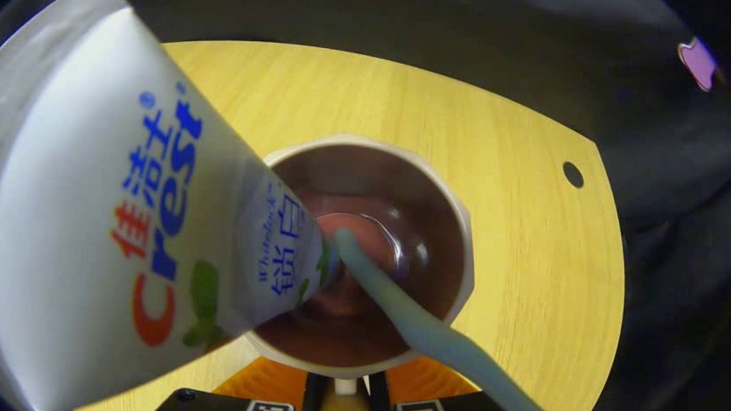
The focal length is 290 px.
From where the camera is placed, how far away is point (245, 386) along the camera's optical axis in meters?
0.067

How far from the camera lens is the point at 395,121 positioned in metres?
0.323

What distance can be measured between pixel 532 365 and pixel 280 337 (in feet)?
1.031

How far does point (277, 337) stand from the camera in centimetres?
8.1

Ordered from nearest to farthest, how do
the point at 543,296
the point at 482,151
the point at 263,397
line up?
the point at 263,397 → the point at 543,296 → the point at 482,151

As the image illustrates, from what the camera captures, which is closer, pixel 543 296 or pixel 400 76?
pixel 543 296

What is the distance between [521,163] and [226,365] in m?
0.434

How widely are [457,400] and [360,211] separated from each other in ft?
0.318

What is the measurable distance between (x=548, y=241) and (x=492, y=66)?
27.0 cm

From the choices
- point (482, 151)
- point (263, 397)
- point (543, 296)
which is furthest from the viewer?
point (482, 151)

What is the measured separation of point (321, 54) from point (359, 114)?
0.150 meters

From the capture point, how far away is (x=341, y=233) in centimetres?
12.5

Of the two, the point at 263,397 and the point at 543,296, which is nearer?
the point at 263,397

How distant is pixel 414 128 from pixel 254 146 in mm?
188

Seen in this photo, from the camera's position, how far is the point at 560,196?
1.081ft

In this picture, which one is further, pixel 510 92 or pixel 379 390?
pixel 510 92

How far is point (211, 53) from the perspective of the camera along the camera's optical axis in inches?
13.03

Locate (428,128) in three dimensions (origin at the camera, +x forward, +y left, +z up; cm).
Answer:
(32.8, -7.8, 10.7)

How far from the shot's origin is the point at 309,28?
33.8 cm

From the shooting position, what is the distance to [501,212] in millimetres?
298

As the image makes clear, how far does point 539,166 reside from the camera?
342mm

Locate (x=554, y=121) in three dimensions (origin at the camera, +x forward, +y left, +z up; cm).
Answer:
(39.0, -33.5, 17.3)

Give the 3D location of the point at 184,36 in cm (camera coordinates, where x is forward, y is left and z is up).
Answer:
(34.6, 33.0, 37.1)
